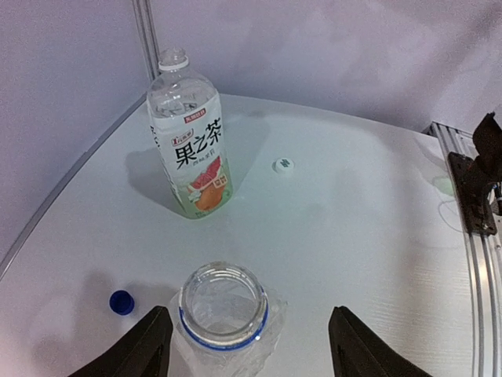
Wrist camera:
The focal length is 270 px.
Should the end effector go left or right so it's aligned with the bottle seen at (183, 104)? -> left
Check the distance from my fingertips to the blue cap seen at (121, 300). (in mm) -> 262 millimetres
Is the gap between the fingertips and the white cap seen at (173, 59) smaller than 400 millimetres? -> yes
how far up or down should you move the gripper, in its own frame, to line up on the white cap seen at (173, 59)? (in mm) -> up 99 millimetres
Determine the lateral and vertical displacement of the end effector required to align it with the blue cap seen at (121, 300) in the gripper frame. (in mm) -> left 159 millimetres, then down 161 millimetres
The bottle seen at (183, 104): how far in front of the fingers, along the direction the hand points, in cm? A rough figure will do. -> 20 centimetres
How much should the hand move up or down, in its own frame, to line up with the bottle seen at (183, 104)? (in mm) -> up 53 millimetres
